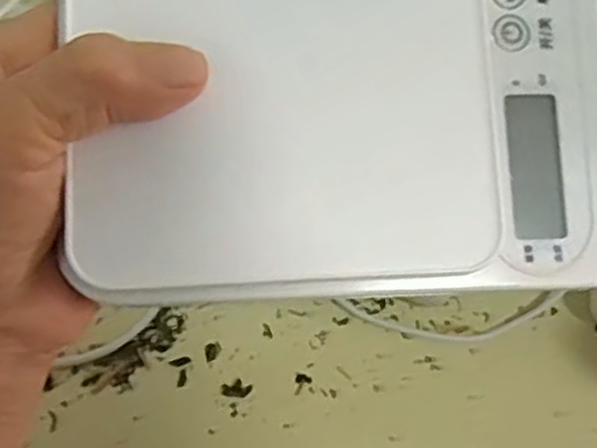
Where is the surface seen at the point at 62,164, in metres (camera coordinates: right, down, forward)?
(-0.064, -0.017, 0.214)

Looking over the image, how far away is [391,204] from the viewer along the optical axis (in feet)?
0.76

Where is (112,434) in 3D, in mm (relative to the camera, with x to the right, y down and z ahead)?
(-72, 82, 310)

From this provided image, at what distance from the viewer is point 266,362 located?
323 millimetres

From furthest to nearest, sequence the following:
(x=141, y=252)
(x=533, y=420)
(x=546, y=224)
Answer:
1. (x=533, y=420)
2. (x=546, y=224)
3. (x=141, y=252)

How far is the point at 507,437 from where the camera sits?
29.9cm

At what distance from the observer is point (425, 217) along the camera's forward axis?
0.23 m

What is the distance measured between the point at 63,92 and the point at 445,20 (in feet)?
0.37

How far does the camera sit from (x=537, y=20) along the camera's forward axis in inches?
9.90

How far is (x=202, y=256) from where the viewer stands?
0.22 metres

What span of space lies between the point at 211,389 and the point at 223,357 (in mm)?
15

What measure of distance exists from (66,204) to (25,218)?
0.01 meters

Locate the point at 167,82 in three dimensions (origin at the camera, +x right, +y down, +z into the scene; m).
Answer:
(-0.035, -0.038, 0.209)

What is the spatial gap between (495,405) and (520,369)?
19 millimetres

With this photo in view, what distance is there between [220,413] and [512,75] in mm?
172

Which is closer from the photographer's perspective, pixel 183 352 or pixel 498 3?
pixel 498 3

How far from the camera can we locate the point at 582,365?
0.31 metres

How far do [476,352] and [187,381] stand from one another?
12.0cm

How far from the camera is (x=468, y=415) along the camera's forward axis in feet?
1.00

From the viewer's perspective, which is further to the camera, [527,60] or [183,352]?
[183,352]

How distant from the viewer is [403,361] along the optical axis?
0.32m

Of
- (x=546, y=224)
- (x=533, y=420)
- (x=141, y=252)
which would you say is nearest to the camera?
(x=141, y=252)

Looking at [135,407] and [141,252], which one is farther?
[135,407]
